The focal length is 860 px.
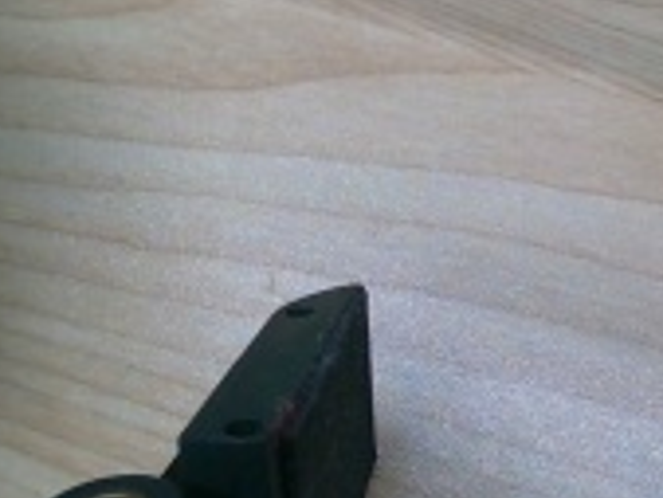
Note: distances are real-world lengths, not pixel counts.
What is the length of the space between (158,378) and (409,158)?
0.052m

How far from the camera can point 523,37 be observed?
5.99 inches

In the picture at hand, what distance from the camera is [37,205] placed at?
0.483ft

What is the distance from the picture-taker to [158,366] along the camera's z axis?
0.128 metres

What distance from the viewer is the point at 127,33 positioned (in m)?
0.166

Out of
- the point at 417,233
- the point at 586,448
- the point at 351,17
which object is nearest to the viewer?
the point at 586,448

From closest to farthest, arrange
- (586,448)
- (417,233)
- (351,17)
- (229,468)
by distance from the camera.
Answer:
(229,468), (586,448), (417,233), (351,17)

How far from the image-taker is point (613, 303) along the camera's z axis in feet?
0.396

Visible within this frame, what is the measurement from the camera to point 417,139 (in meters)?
0.143

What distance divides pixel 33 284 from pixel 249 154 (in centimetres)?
3.8

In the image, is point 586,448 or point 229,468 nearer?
point 229,468

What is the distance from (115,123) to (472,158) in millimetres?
60

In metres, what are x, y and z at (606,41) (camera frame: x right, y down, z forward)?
(0.049, -0.037, 0.149)

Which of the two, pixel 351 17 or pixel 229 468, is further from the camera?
pixel 351 17

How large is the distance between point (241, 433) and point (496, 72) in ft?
0.317

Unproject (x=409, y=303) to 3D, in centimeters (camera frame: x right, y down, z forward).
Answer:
(1.2, 0.8, 12.7)

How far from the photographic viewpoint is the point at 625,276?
0.123 metres

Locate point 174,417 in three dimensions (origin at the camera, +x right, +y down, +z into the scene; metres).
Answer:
(-0.021, 0.023, 0.123)

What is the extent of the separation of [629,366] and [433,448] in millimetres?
30

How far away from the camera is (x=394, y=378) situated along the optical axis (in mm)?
121

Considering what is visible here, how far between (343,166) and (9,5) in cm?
7.3

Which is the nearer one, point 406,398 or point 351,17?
point 406,398

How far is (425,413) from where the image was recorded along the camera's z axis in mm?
117
